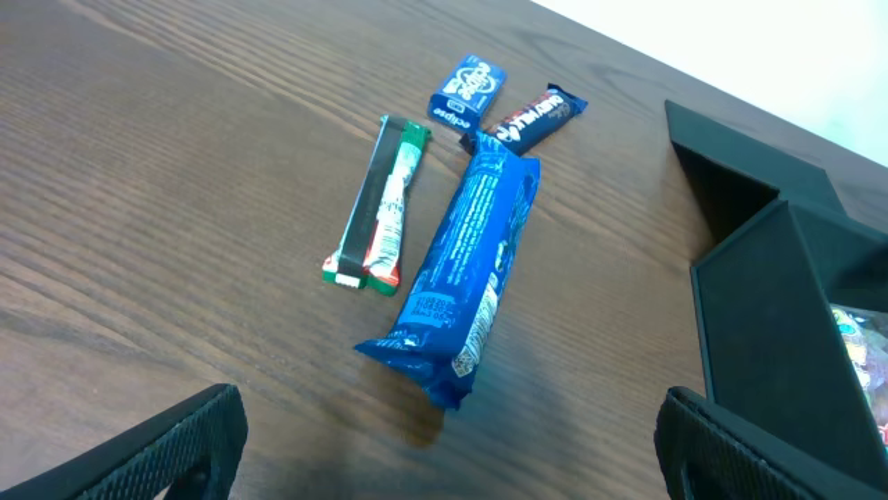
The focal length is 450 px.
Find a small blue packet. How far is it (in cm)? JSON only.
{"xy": [464, 96], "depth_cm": 33.4}
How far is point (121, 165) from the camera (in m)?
0.240
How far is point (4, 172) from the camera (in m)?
0.220
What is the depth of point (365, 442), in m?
0.196
